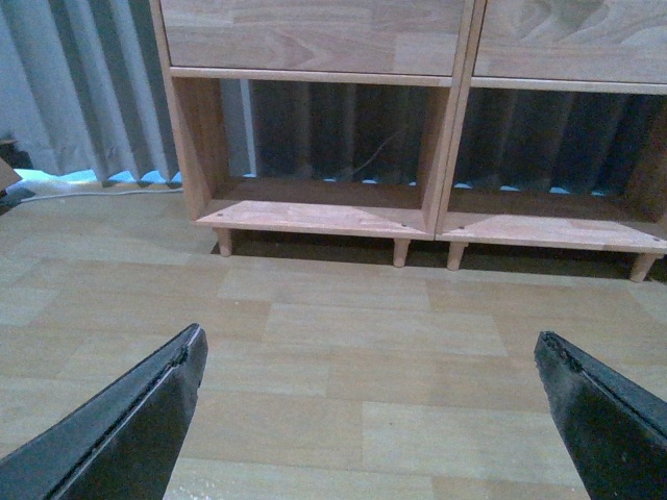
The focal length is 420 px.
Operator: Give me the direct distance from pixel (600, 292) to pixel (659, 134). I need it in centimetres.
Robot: 44.4
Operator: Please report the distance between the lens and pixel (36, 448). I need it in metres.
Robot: 0.063
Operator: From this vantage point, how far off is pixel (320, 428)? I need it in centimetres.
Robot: 67.4
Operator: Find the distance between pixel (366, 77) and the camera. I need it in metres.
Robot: 0.825
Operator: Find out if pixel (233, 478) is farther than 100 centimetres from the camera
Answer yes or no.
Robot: No
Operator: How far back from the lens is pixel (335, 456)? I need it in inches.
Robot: 24.9
